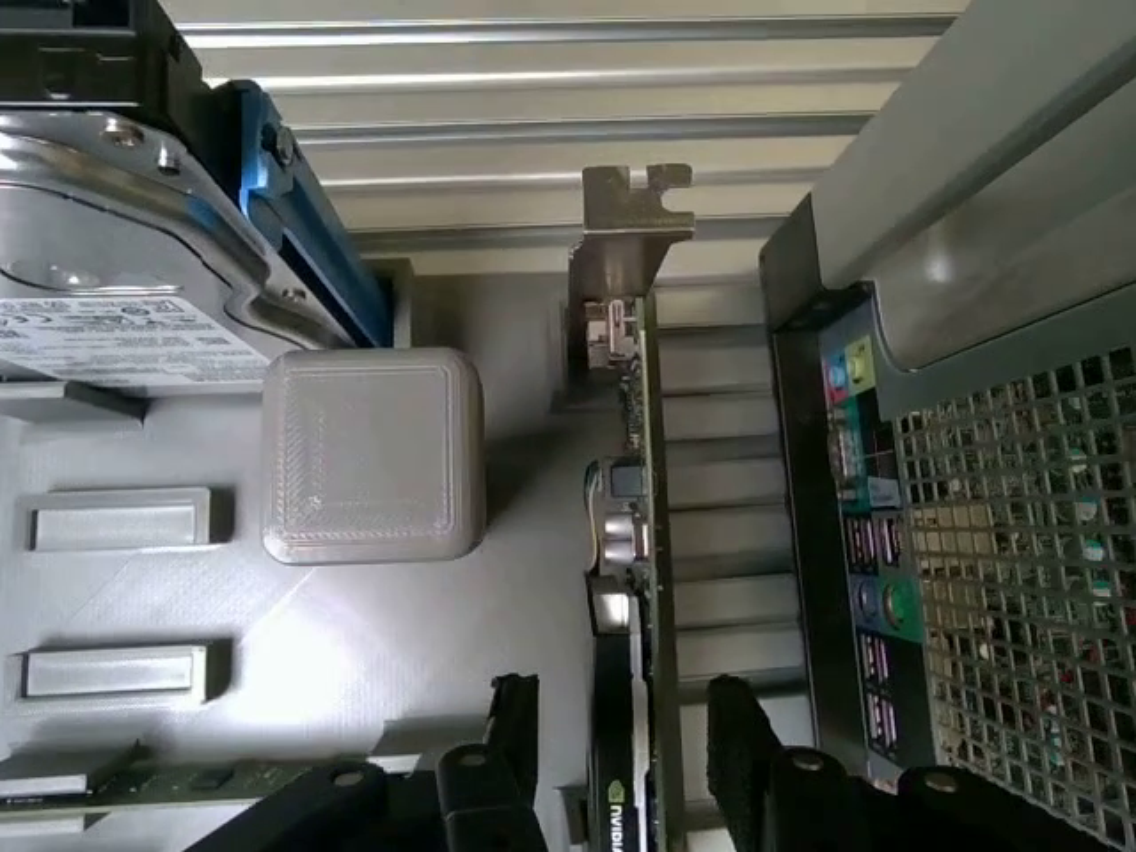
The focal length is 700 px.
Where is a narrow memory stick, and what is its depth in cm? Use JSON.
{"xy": [160, 781], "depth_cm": 20.0}
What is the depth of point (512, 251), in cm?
25.0
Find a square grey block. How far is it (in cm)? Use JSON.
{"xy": [373, 455], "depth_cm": 9.0}
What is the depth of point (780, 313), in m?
0.226
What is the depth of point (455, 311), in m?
0.239
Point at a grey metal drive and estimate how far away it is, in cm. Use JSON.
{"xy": [126, 268], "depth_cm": 12.1}
